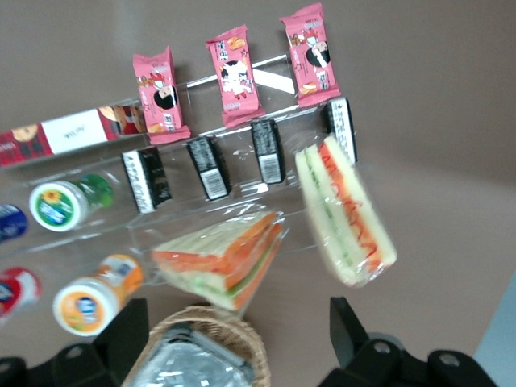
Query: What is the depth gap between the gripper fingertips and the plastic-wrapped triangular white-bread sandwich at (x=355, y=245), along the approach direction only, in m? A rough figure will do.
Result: 0.11
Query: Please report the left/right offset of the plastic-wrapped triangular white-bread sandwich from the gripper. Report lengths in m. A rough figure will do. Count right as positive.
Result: 0.09
